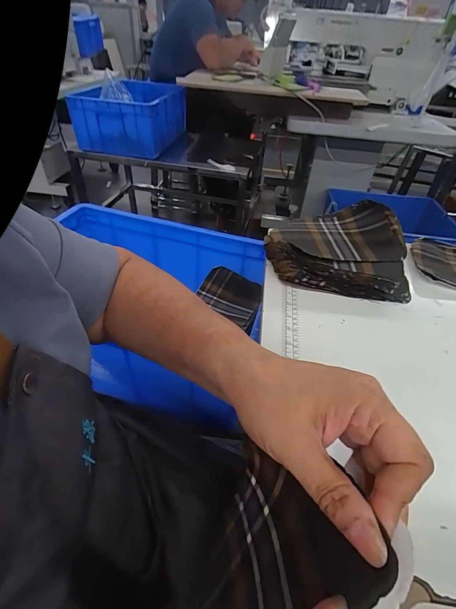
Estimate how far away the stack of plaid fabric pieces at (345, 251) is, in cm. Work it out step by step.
Edges: (264, 249), (406, 249)
Actual span ≈ 23.0 cm
Apparent span = 406 − 264 = 142 px
Focal length ≈ 310 px
Distance from the camera = focal length × actual span / apparent span = 310 × 23.0 / 142 = 50.2 cm
